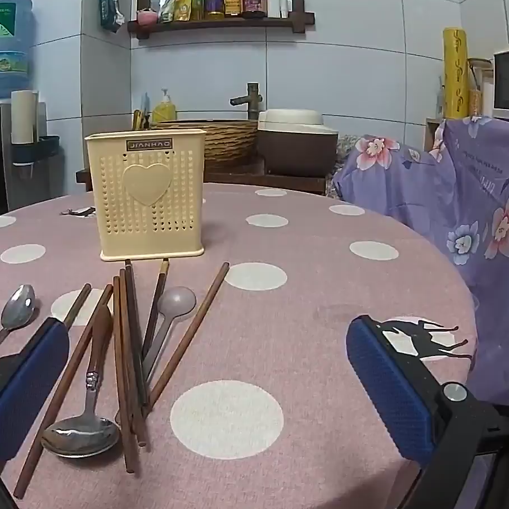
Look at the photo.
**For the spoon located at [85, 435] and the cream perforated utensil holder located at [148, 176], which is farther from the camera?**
the cream perforated utensil holder

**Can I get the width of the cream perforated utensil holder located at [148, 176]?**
approx. 12.9 centimeters

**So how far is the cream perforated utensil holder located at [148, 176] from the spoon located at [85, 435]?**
approx. 29.6 centimeters

